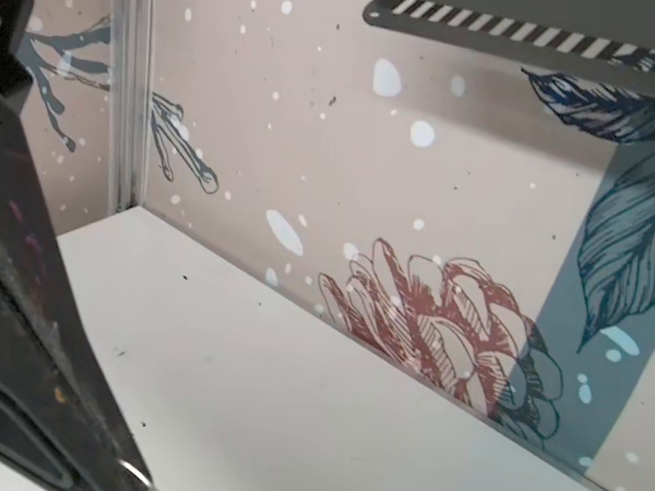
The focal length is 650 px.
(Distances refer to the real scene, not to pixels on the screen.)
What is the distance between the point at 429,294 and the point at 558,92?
207 mm

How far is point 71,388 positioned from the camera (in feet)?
0.378

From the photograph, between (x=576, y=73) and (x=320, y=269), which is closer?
(x=576, y=73)

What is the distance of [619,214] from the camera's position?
0.632 metres

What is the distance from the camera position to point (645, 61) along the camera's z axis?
1.476ft

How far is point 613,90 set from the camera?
611 millimetres

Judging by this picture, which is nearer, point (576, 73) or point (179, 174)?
point (576, 73)

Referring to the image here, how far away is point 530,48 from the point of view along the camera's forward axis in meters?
0.479

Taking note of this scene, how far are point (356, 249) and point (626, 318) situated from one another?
0.248 metres

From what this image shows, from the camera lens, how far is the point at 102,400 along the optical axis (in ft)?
0.393

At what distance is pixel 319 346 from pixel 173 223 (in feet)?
1.051

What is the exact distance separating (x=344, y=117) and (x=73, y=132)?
1.208 feet

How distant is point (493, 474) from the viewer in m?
0.631

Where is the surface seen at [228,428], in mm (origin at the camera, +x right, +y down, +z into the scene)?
(-91, 158, 600)

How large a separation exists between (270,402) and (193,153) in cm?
37.1

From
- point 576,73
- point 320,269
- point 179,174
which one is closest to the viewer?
point 576,73

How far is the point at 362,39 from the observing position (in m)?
0.715

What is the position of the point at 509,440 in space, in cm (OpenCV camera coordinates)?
(16.4, 18.2, 72.3)

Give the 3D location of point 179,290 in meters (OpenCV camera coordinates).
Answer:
(-0.174, 0.049, 0.765)

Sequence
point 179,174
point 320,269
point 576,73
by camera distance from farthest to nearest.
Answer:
1. point 179,174
2. point 320,269
3. point 576,73

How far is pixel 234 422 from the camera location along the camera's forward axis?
0.608 m

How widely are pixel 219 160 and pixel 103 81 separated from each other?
0.195m
